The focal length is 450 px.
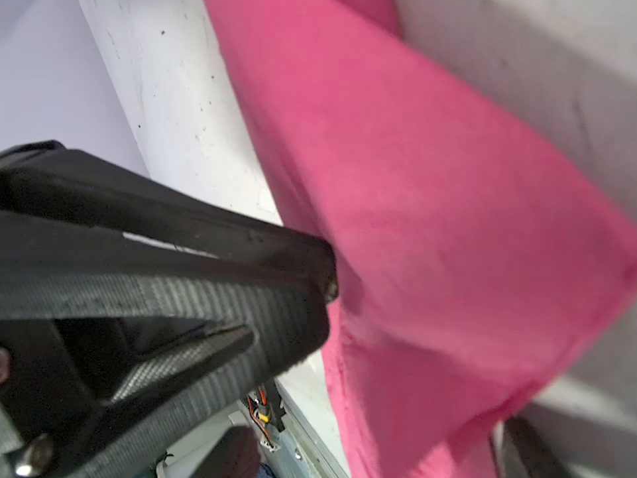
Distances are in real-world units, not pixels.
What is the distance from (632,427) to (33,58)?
0.70m

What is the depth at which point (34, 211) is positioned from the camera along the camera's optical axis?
0.387ft

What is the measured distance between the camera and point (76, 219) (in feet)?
0.38

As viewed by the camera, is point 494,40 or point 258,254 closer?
point 494,40

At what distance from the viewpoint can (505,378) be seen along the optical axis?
0.253 feet

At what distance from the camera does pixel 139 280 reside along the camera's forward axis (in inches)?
3.55

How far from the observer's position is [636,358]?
0.06 meters

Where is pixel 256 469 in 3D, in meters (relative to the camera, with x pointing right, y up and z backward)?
(-0.012, -0.046, -0.104)

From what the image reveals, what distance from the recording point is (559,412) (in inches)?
3.18

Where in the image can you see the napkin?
(400, 150)

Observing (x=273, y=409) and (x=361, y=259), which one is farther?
(x=273, y=409)

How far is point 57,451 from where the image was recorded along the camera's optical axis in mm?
106

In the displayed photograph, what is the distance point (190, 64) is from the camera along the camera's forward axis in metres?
0.21

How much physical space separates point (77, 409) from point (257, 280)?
5.3cm

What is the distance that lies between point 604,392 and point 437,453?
0.03m

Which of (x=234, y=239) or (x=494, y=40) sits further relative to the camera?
(x=234, y=239)

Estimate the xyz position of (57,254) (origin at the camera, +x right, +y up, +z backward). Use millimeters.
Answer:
(-47, -2, -90)

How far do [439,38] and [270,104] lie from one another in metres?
0.04
